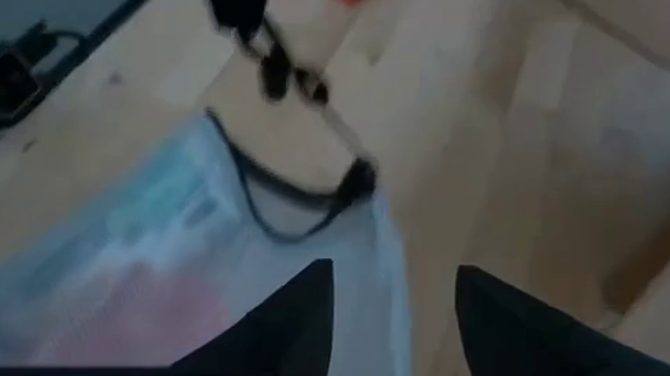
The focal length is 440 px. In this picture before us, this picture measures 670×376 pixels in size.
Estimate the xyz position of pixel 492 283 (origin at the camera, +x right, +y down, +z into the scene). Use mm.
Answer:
(33, 20, 90)

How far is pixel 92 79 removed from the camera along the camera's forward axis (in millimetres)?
410

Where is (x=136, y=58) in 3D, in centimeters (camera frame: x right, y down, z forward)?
(-18.6, -12.2, 42.7)

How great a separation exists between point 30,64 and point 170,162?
146mm

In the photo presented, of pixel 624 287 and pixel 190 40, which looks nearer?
pixel 624 287

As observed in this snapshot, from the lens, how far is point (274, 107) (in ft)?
1.314

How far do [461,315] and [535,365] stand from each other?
0.032 meters

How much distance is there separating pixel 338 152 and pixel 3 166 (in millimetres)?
264

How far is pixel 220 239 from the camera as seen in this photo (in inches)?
12.88

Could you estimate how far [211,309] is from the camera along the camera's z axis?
0.298 meters

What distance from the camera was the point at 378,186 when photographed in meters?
0.358

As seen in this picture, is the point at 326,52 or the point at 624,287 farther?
the point at 326,52

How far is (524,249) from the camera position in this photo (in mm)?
331

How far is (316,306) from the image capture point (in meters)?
0.080

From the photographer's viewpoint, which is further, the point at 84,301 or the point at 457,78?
the point at 457,78

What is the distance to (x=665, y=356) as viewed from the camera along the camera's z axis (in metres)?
0.108

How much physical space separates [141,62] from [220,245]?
8.33 inches

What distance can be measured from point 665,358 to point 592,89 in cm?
39.1

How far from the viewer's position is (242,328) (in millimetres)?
69

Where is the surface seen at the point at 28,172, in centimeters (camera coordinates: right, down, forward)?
(-23.9, -1.1, 35.3)

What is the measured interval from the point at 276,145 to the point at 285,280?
121 millimetres
